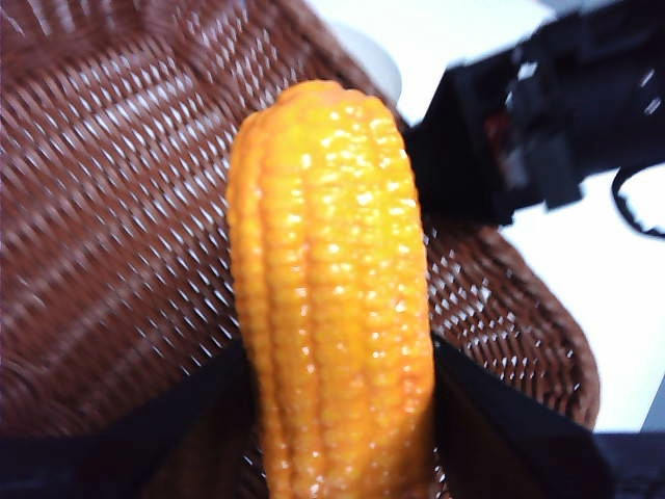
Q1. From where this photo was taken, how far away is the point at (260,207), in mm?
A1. I'd estimate 101 mm.

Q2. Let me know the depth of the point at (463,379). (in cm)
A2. About 9.9 cm.

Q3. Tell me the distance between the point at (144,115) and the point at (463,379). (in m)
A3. Looks like 0.192 m.

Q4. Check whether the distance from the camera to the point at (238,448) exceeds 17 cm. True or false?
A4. False.

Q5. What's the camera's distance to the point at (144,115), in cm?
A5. The point at (144,115) sits about 22.2 cm away.

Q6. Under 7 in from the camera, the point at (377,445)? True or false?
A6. True.

